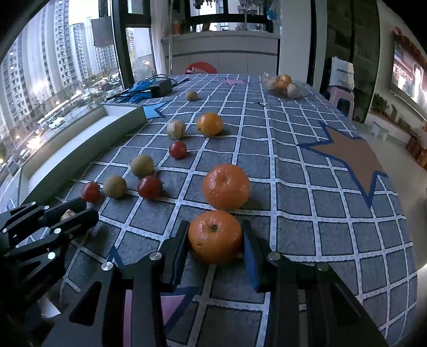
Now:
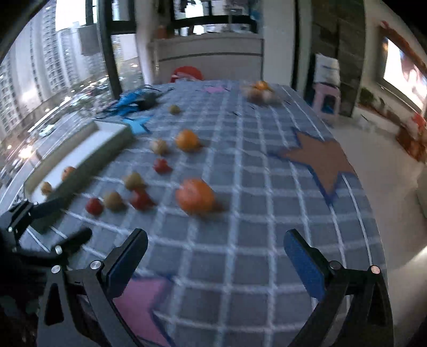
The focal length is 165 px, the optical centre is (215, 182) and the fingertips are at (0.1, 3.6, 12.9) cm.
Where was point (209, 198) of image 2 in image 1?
[246, 187]
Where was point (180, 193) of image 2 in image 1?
[206, 179]
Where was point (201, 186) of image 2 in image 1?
[235, 172]
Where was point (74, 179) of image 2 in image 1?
[74, 163]
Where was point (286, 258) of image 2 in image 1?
[335, 264]
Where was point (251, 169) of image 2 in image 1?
[284, 159]
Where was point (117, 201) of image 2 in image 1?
[121, 189]
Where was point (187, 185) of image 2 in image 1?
[216, 170]
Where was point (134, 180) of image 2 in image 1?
[144, 164]
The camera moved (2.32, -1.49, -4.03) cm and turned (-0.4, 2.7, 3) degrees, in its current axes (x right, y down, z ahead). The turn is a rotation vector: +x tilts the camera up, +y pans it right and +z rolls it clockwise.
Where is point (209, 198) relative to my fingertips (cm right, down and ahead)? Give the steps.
Same point in image 1: (246, 187)
Lens distortion: small
With the camera's turn undone = (246, 187) rotated by (0.4, -2.7, -3) degrees = (238, 184)
Disparity in x = 238 - 209 = 29 px
Pixels from centre = 238 - 215 = 23 px
Depth = (focal length · move right - pixels from centre · move ahead) / disparity = (165 · 2.32 - 23 · (-4.03)) / 29 = (382.8 - (-92.69)) / 29 = 475.49 / 29 = 16.4 cm
Right of the camera = (x - centre x) · depth / focal length = (209 - 215) · 16.4 / 165 = -0.6 cm
Down from the camera = (y - centre y) · depth / focal length = (198 - 182) · 16.4 / 165 = 1.6 cm
Offset = (right, down, depth) - fingertips = (-0.6, 1.6, 16.4) - (0.1, 3.6, 12.9) = (-0.7, -2.0, 3.5) cm
Would closing now pinch that exact spot? no
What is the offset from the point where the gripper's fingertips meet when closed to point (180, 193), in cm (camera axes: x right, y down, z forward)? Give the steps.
Same point in image 1: (206, 179)
Lens distortion: small
With the camera's turn undone = (206, 179) rotated by (0.4, -2.7, -3) degrees = (198, 179)
Disparity in x = 198 - 180 = 18 px
Pixels from centre = 198 - 215 = -17 px
Depth = (focal length · move right - pixels from centre · move ahead) / disparity = (165 · 2.32 - (-17) · (-4.03)) / 18 = (382.8 - 68.51) / 18 = 314.29 / 18 = 17.5 cm
Right of the camera = (x - centre x) · depth / focal length = (180 - 215) · 17.5 / 165 = -3.7 cm
Down from the camera = (y - centre y) · depth / focal length = (193 - 182) · 17.5 / 165 = 1.2 cm
Offset = (right, down, depth) - fingertips = (-3.7, 1.2, 17.5) - (0.1, 3.6, 12.9) = (-3.8, -2.4, 4.6) cm
Would closing now pinch that exact spot? no
